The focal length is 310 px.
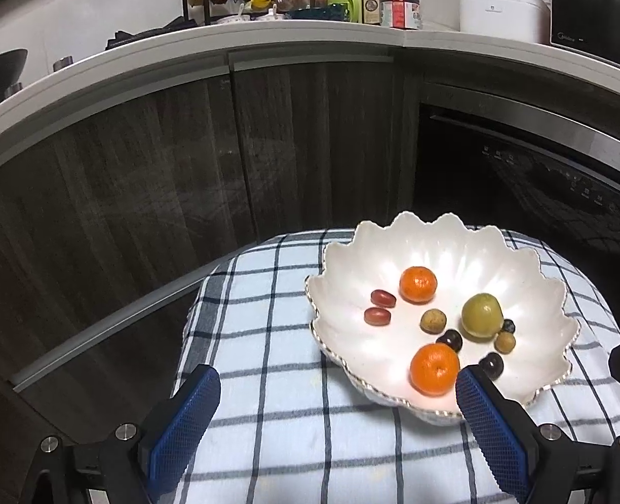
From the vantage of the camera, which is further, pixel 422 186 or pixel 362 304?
pixel 422 186

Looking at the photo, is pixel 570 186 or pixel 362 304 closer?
pixel 362 304

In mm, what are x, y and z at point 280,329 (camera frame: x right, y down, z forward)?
(-34, 86, 340)

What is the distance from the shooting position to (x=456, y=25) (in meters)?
0.64

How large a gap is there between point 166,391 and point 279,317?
0.42 m

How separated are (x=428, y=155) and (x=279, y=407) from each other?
23.78 inches

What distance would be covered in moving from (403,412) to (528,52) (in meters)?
0.55

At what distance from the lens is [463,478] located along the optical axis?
182 millimetres

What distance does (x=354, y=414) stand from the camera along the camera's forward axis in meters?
0.25

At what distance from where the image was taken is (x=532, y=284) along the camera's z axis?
0.30 m

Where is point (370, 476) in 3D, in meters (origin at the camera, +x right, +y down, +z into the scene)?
(0.046, 0.179, 0.200)

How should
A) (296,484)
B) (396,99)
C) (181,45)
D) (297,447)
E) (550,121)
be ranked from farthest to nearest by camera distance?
(396,99)
(550,121)
(181,45)
(297,447)
(296,484)

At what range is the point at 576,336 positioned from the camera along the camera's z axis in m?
0.21

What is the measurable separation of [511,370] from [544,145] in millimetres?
410

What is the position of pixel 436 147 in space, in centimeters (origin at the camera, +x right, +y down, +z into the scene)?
(27.2, -23.5, 61.9)

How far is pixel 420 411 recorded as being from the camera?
0.606 feet

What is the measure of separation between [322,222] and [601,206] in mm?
555

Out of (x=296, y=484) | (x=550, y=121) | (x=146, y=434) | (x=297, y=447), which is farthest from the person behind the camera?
(x=550, y=121)

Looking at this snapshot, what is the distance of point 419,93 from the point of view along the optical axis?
58.9cm

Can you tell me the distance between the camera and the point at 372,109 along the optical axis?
59.6 centimetres

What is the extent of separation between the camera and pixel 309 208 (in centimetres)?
62.0

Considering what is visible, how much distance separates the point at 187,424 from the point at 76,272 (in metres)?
0.45
